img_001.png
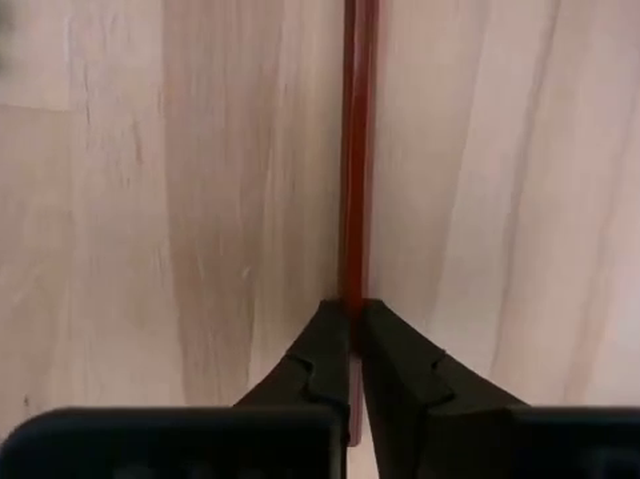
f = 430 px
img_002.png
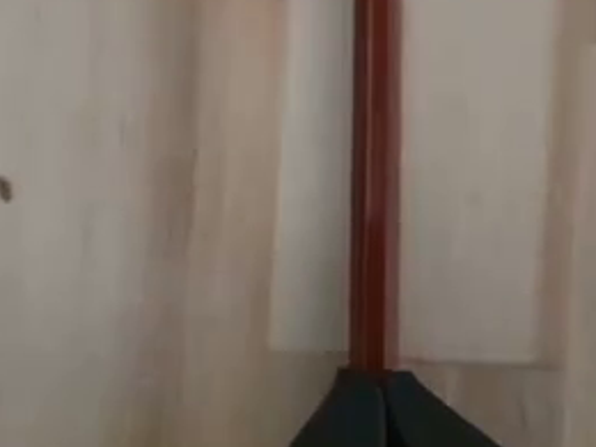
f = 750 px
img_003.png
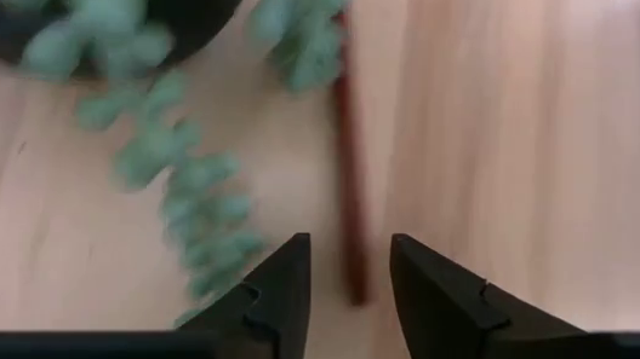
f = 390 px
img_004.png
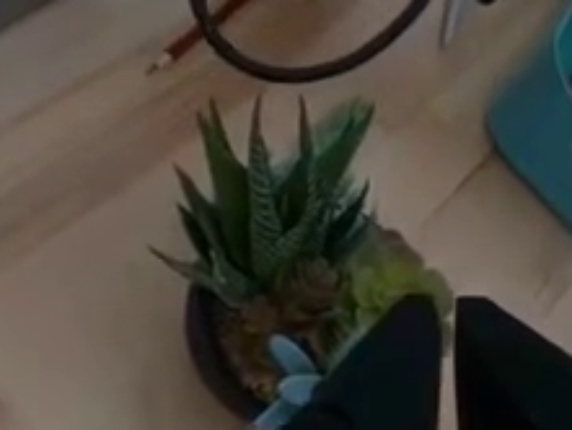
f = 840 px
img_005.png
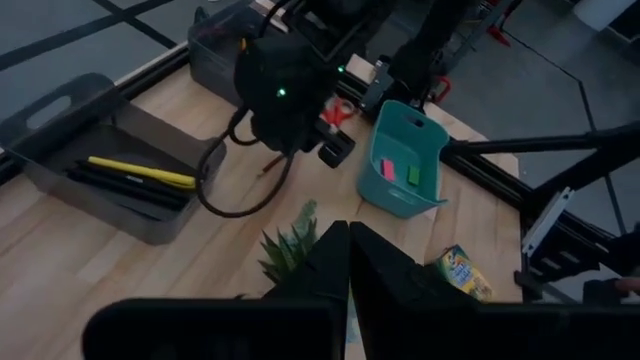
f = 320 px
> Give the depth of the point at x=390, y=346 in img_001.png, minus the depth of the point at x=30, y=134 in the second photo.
-29 millimeters
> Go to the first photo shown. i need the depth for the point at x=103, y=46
90 millimeters
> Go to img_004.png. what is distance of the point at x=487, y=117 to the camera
507 millimeters
